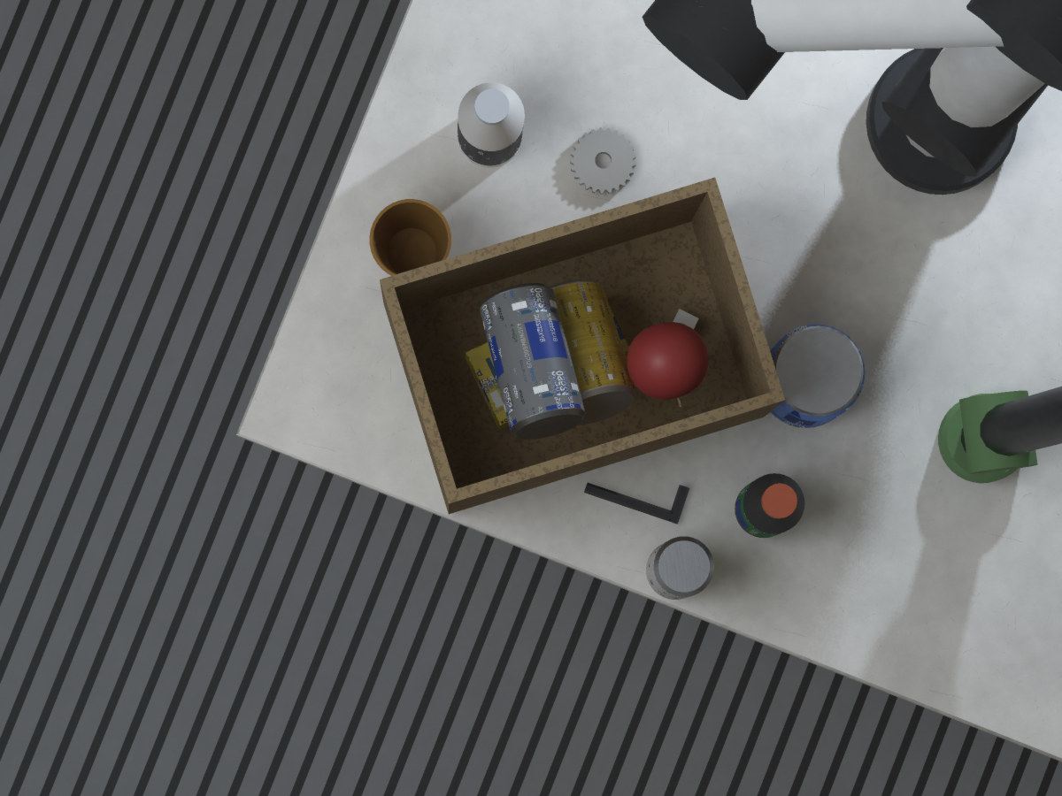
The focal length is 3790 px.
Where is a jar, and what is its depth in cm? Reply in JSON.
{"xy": [817, 375], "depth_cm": 332.8}
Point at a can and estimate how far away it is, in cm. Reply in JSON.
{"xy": [532, 361], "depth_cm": 323.4}
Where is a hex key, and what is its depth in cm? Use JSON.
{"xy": [641, 504], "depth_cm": 343.3}
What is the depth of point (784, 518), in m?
3.300
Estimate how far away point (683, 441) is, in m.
3.444
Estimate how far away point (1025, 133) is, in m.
3.474
